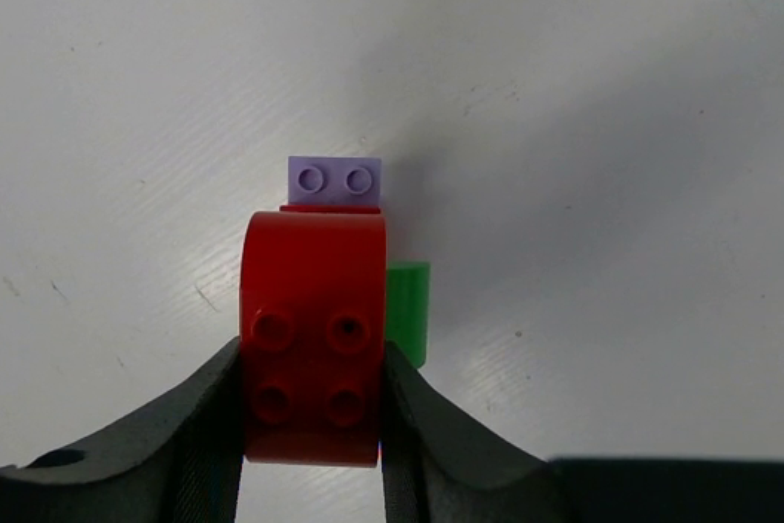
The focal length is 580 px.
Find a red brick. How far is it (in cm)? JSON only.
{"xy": [312, 260], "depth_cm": 12.7}
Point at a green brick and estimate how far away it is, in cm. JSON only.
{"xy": [410, 309], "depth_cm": 17.3}
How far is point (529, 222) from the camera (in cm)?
27.4
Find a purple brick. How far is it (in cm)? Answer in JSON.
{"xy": [337, 180], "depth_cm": 19.4}
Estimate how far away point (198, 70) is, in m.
0.29
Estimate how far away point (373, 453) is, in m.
0.13
